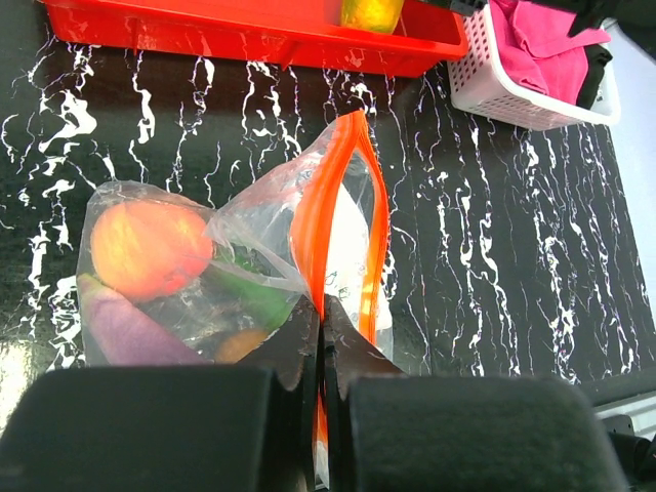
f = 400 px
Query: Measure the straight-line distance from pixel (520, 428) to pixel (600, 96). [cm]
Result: ~70.7 cm
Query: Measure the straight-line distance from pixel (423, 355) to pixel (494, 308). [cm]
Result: ~13.4 cm
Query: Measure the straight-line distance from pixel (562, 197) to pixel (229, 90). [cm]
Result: ~53.7 cm
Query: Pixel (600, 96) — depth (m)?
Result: ~0.578 m
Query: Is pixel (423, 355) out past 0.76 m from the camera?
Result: nope
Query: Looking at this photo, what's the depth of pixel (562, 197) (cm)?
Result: ~63.8 cm
